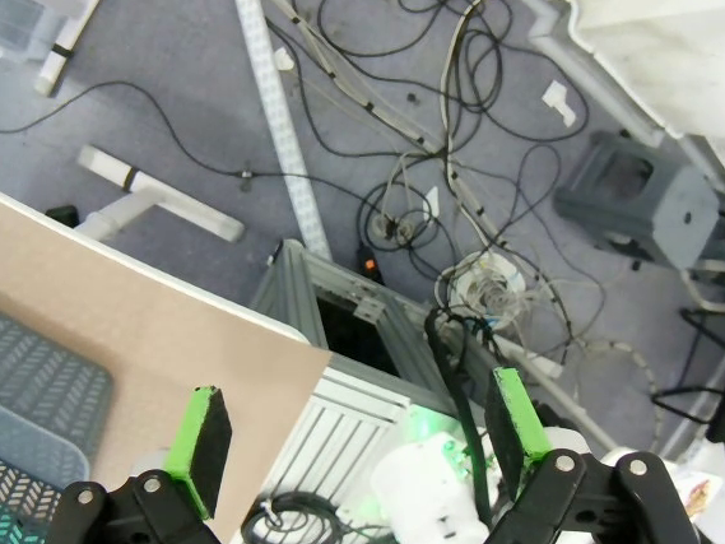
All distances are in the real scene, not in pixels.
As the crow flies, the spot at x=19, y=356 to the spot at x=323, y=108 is 1.03 meters.
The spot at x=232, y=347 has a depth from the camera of 0.42 meters.
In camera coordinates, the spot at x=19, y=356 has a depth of 0.33 meters.
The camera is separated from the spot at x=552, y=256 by 1.49 meters.
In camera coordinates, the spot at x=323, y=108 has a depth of 1.21 meters.
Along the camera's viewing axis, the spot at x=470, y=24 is 1.20 meters out.
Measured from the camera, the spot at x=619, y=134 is 1.40 meters away.
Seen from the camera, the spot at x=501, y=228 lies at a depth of 1.42 meters.
